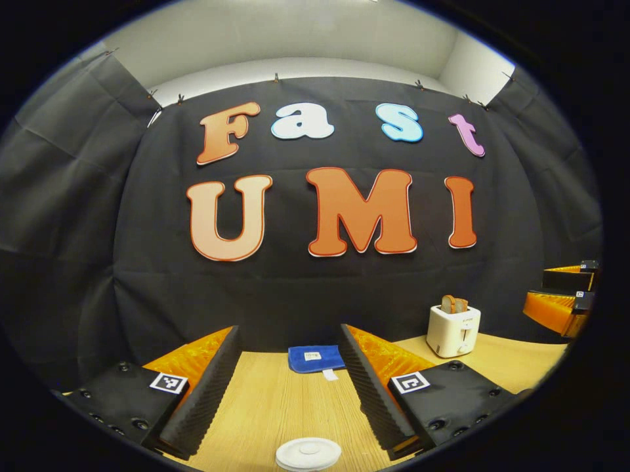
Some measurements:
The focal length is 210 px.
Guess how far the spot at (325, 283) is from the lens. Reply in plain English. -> The distance from the camera to the spot at (325, 283) is 0.665m.
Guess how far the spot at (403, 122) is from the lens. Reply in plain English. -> The distance from the camera to the spot at (403, 122) is 0.728m.
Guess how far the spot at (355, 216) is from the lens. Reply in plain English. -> The distance from the camera to the spot at (355, 216) is 0.675m.
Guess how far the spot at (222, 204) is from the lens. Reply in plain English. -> The distance from the camera to the spot at (222, 204) is 0.653m.
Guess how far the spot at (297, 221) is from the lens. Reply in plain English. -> The distance from the camera to the spot at (297, 221) is 0.665m.
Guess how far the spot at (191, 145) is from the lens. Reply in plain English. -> The distance from the camera to the spot at (191, 145) is 0.669m.
